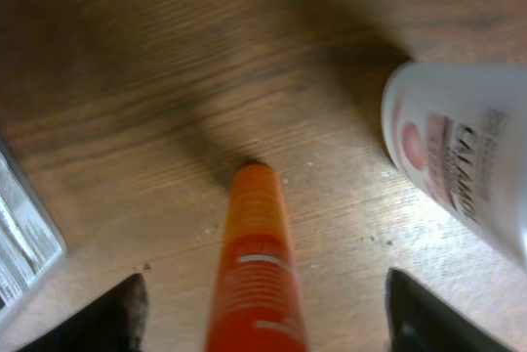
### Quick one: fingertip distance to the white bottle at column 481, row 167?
75 mm

